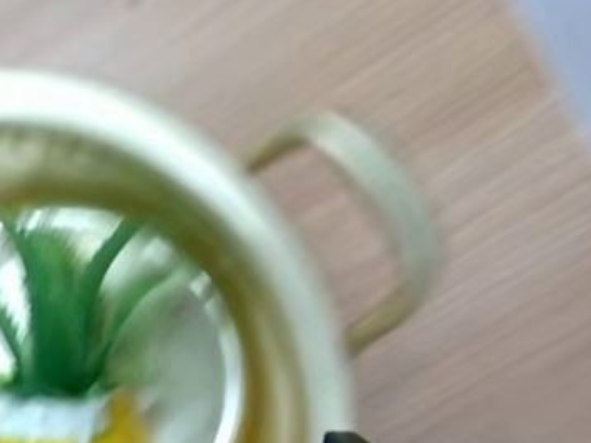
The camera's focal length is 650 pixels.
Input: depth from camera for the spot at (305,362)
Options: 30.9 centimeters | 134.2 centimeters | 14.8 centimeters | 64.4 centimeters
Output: 14.8 centimeters
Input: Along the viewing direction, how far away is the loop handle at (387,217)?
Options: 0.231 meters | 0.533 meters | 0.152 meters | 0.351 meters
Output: 0.231 meters
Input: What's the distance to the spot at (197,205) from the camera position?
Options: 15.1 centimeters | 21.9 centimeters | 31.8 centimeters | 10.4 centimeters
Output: 15.1 centimeters
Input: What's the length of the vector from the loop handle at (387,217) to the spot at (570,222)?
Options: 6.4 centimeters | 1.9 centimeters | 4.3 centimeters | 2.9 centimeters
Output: 6.4 centimeters
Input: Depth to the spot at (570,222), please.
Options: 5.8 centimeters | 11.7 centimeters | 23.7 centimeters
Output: 23.7 centimeters
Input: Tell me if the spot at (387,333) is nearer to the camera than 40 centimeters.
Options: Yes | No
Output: Yes
